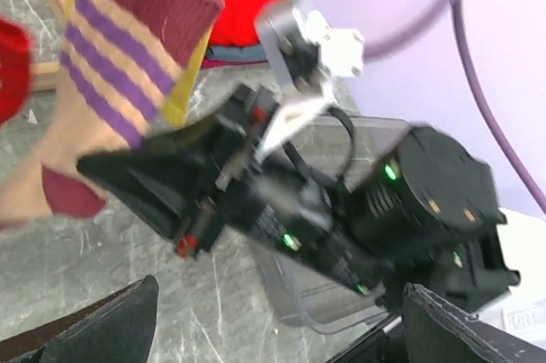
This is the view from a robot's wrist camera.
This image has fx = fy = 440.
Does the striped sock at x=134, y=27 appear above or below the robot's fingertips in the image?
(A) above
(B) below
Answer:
(A) above
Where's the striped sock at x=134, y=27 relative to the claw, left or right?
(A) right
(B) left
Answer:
(B) left
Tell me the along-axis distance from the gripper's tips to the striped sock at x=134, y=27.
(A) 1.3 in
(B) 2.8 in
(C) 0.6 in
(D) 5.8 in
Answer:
(D) 5.8 in
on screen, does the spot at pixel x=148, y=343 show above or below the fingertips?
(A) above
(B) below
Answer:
(B) below
